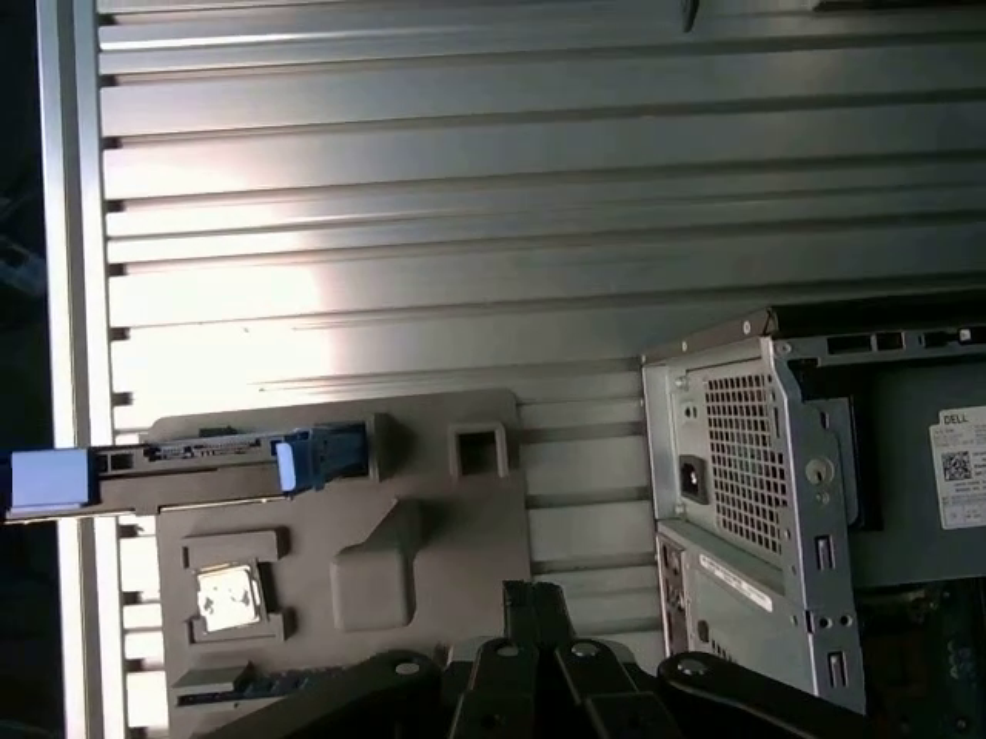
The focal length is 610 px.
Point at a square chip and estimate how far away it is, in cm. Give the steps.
Position in the image: (227, 596)
Edges: (222, 565), (234, 627)
Size in pixels = sqrt((234 - 222)**2 + (627 - 565)**2) = 63 px
Real size ~ 3.6 cm
Depth = focal length * real size / size in pixels = 610 * 3.6 / 63 = 34.9 cm
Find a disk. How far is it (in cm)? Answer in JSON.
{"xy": [201, 459], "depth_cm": 21.4}
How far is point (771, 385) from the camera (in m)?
0.210
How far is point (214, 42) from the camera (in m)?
0.380
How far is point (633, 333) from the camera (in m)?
0.376
